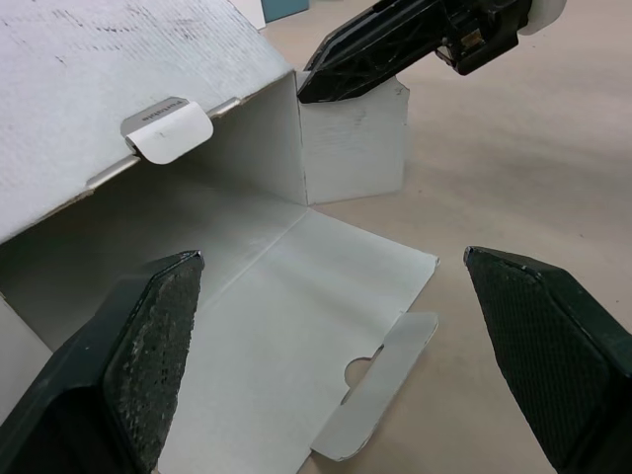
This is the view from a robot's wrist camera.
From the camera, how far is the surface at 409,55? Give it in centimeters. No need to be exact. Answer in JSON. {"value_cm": 17}
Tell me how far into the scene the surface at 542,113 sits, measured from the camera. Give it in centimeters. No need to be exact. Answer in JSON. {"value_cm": 29}
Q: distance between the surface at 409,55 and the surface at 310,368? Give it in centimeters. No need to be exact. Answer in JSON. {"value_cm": 14}
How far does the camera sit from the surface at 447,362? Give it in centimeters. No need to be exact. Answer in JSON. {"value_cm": 15}
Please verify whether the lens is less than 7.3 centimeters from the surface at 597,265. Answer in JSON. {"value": false}
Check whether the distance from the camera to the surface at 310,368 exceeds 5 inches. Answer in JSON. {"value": true}
